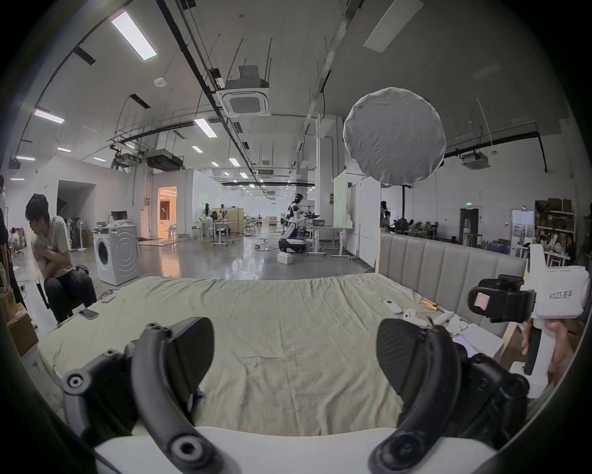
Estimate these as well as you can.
which farther the surface at (380, 233) or the surface at (165, 266) - the surface at (165, 266)
camera proximity the surface at (378, 315) vs the surface at (152, 268) - the surface at (378, 315)
depth order the surface at (393, 139) vs the surface at (276, 277) - farther - the surface at (276, 277)
the surface at (380, 233) to the surface at (261, 90) dist - 10ft
Distance (the surface at (165, 266), the surface at (393, 139)) - 14ft
